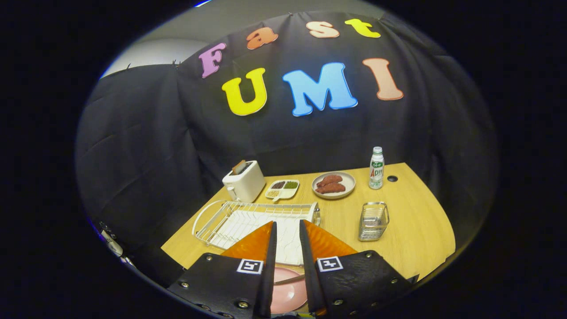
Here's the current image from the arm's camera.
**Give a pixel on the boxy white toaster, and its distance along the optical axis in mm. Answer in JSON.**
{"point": [243, 180], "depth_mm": 626}

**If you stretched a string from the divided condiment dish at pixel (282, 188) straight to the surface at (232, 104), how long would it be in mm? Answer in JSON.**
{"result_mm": 639}

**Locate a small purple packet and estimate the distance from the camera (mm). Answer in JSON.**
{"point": null, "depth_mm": null}

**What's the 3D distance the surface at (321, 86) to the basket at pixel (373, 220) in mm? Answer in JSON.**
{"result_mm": 717}

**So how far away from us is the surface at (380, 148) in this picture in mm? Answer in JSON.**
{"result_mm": 473}

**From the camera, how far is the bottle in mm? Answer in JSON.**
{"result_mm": 485}

